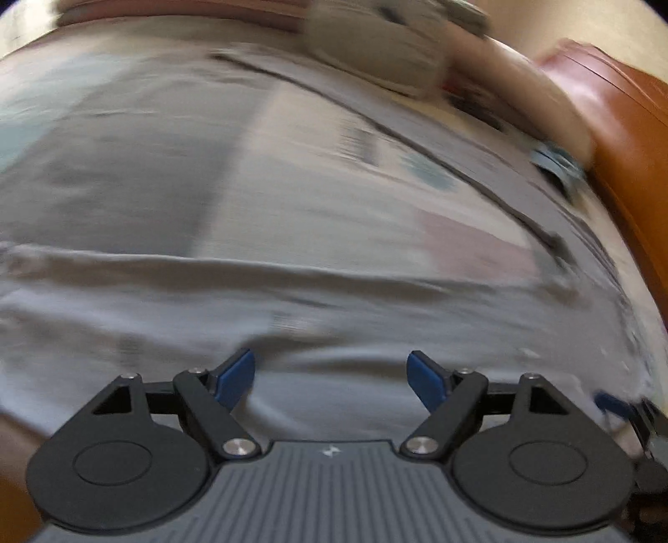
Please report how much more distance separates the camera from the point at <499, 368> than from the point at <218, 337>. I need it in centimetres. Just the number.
3.3

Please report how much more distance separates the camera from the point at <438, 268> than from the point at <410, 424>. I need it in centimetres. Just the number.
6.8

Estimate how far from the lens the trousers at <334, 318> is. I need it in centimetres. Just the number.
18.0

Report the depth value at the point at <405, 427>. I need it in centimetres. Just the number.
15.6

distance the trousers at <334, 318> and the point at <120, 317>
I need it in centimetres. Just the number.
12.5

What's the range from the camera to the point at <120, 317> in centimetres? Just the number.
14.5

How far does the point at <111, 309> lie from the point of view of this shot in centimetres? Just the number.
14.6

